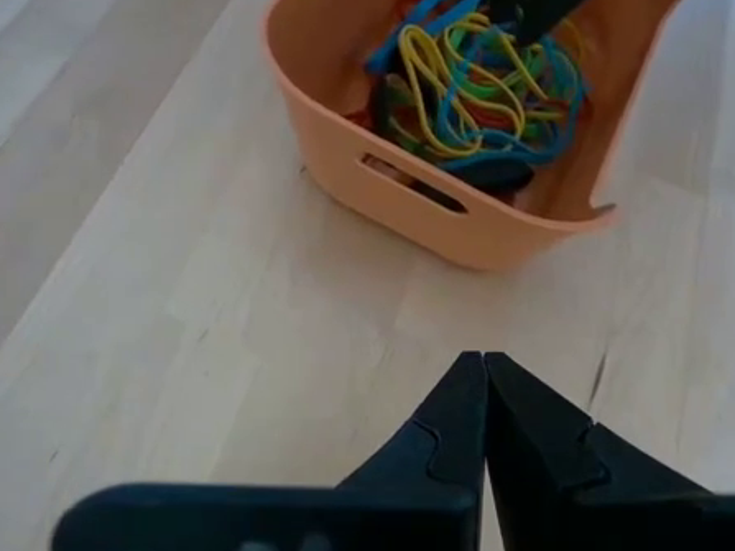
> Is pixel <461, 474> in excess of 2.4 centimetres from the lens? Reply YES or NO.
YES
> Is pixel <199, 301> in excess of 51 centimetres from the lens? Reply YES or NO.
NO
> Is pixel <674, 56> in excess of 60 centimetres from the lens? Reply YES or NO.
NO
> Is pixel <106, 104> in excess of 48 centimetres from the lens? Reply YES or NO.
NO
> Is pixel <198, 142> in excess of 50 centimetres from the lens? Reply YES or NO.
NO
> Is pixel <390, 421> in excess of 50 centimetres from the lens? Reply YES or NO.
NO
